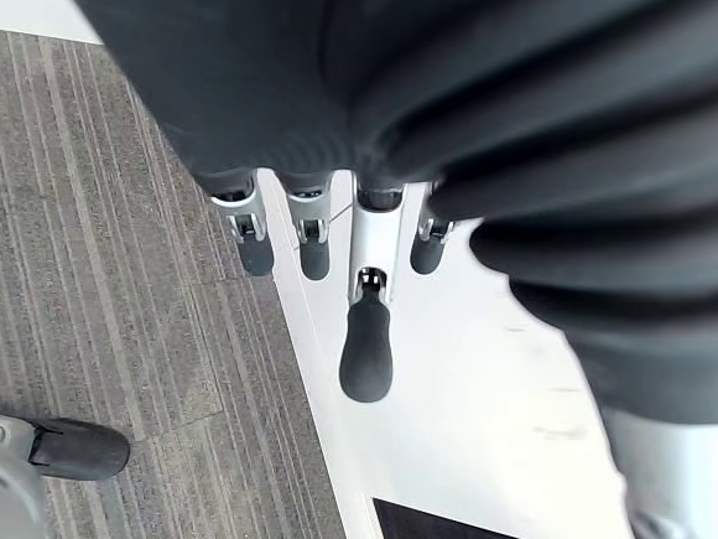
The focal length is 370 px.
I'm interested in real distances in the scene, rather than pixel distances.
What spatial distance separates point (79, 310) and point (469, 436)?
539mm

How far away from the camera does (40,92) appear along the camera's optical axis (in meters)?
0.563

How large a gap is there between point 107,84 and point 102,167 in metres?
0.150

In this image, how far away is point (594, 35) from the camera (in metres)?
0.043

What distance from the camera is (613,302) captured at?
6.6cm

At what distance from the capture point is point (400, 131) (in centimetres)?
6.5

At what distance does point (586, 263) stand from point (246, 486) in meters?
0.660

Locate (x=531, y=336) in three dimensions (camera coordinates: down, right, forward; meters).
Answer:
(0.059, 0.154, 0.334)

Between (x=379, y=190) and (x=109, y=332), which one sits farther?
(x=109, y=332)

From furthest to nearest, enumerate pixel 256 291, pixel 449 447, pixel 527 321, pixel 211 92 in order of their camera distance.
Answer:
pixel 256 291 → pixel 449 447 → pixel 527 321 → pixel 211 92

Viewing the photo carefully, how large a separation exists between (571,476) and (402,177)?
0.373 metres

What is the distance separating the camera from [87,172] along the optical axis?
1.870 ft

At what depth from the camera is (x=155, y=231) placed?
1.976 feet

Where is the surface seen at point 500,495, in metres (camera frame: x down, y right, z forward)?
(0.241, 0.152, 0.401)

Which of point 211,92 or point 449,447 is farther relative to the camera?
point 449,447

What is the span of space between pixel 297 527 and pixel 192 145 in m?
0.703

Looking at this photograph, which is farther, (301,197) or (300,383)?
(300,383)

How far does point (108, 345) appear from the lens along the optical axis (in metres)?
0.533

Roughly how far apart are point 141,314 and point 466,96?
2.034 ft

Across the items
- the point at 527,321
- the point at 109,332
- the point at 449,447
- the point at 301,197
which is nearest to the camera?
the point at 301,197

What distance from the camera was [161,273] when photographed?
1.943 ft

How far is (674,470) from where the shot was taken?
0.251ft

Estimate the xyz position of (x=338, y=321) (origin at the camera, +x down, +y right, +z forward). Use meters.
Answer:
(0.080, -0.032, 0.580)
